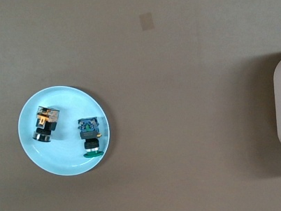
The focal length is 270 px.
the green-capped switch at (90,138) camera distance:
534 mm
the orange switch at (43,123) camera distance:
530 mm
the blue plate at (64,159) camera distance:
571 mm
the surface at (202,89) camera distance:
533 mm
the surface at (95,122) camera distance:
540 mm
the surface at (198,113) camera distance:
539 mm
